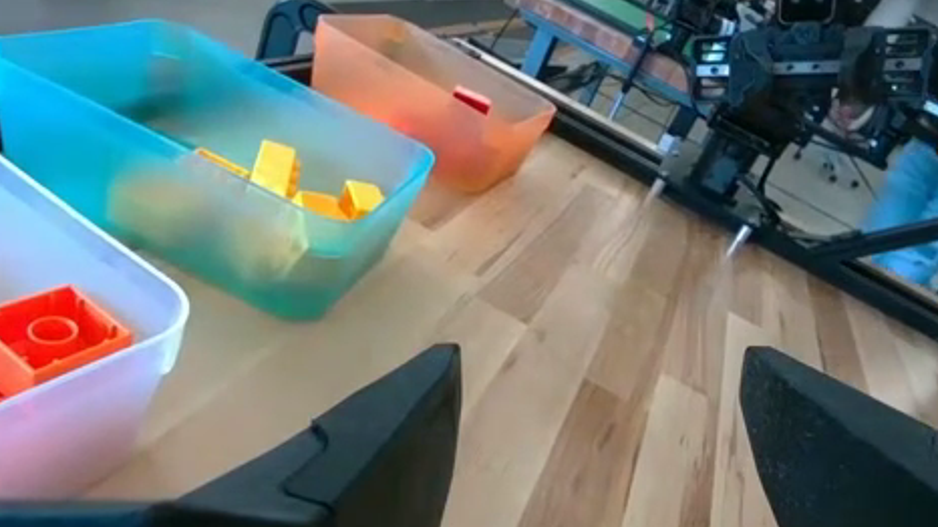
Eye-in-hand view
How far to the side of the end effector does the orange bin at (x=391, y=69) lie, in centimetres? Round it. Should be 14 cm left.
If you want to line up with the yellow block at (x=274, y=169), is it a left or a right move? Left for the yellow block at (x=274, y=169).
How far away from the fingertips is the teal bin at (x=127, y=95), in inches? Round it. Approximately 15 in.
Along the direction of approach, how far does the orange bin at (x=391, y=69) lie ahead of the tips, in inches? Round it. Approx. 17 in.
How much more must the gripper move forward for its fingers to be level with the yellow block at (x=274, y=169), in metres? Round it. About 0.26 m.
